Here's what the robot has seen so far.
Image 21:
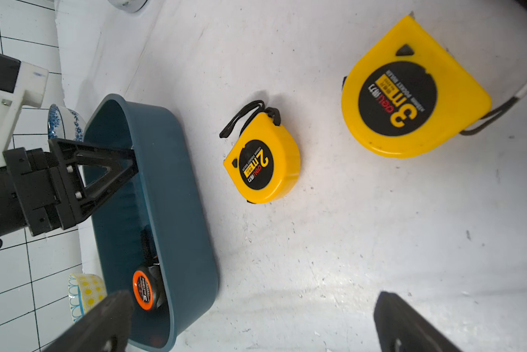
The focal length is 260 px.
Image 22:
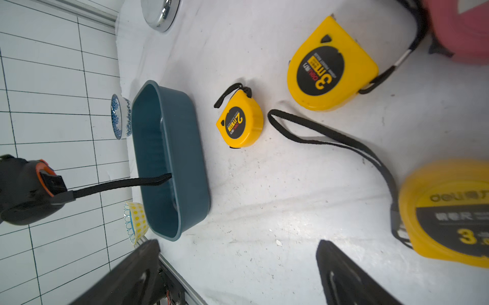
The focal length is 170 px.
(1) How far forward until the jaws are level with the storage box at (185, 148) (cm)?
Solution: 17.4 centimetres
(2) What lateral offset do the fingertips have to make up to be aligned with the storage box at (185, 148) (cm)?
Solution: left: 8.3 centimetres
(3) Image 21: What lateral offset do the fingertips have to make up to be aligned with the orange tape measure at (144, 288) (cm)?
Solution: left: 13.4 centimetres
